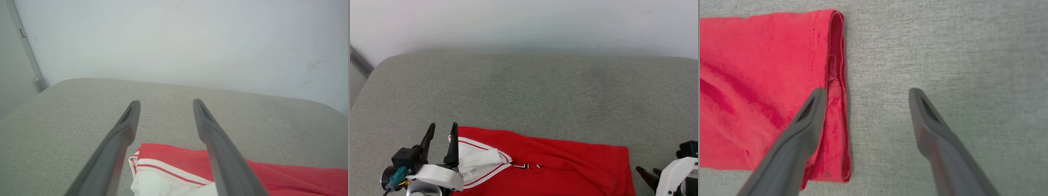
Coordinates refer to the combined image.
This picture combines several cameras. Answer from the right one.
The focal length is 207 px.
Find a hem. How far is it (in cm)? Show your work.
Position in the image: (836, 59)
Endpoints: (826, 181), (836, 10)
Size in pixels = sqrt((836 - 826)**2 + (181 - 10)**2) = 171 px
Real size ~ 11.9 cm
Depth = focal length * real size / size in pixels = 207 * 11.9 / 171 = 14.4 cm
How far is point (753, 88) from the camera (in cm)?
16.8
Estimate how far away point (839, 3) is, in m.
0.15
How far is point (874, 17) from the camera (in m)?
0.15
